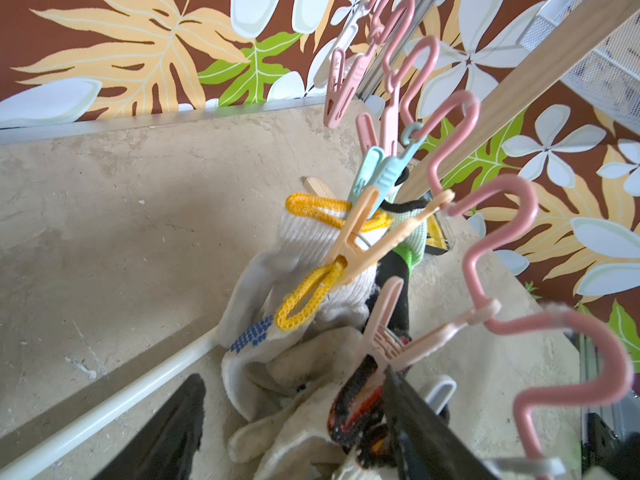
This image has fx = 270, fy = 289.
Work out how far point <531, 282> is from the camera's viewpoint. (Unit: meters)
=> Point <531, 282> sits about 0.683 meters away.
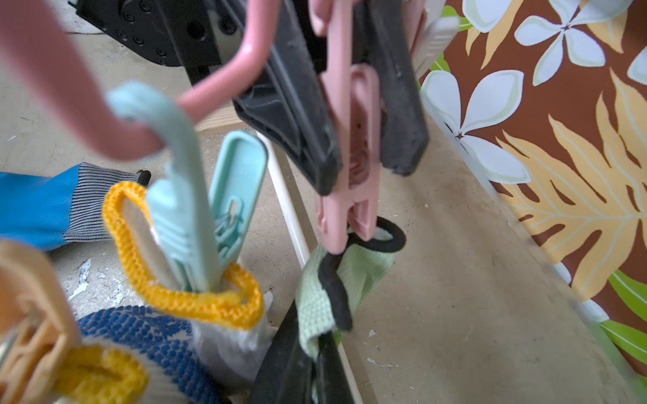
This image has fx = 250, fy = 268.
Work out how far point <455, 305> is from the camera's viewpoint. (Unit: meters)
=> Point <455, 305> sits about 0.279 meters away.
